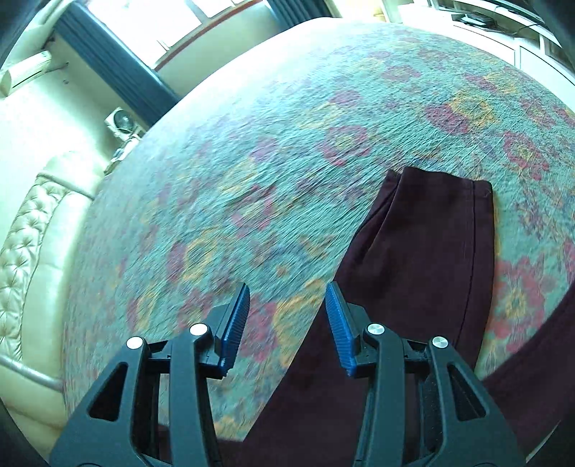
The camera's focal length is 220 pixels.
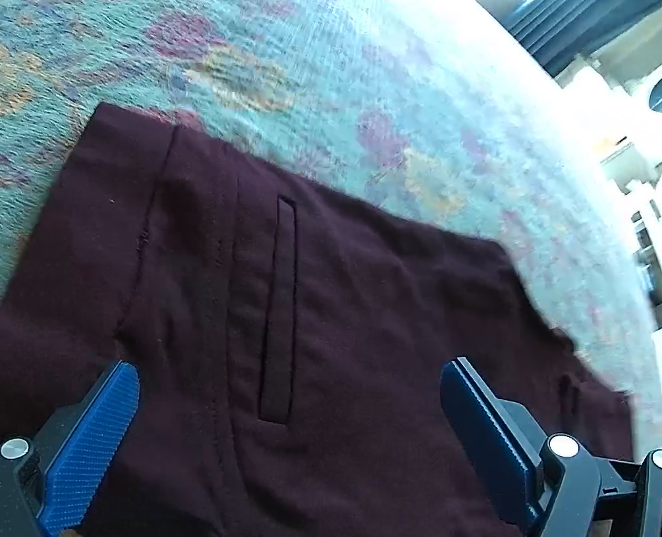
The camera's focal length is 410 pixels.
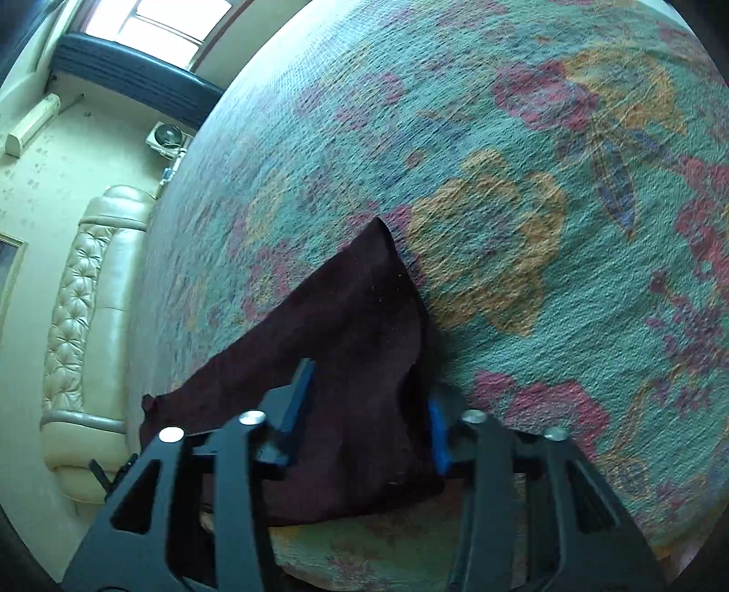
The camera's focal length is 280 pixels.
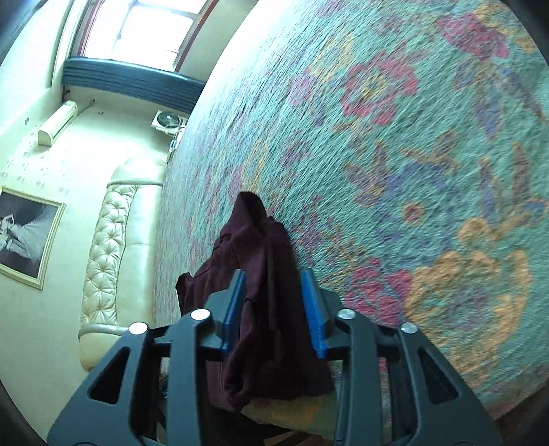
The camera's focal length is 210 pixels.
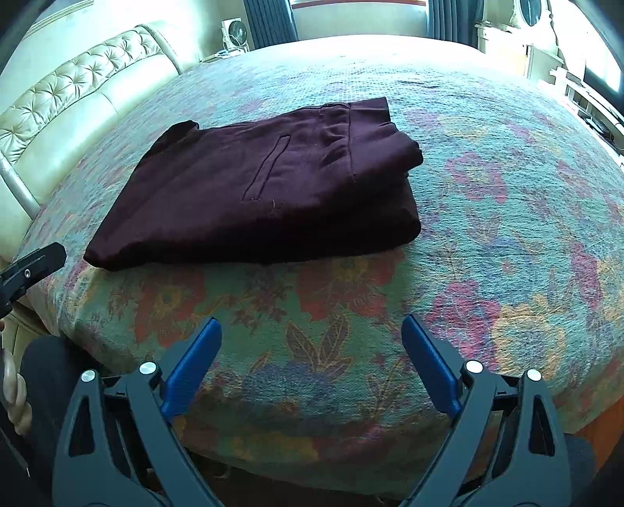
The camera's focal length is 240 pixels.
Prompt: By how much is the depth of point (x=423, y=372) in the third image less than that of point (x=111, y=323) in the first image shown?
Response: 268 mm

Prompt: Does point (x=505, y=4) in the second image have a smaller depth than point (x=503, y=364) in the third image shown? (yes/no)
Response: No

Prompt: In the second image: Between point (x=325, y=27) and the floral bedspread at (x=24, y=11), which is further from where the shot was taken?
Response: Point (x=325, y=27)

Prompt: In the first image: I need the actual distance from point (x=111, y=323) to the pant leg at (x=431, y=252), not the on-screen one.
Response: 631 mm

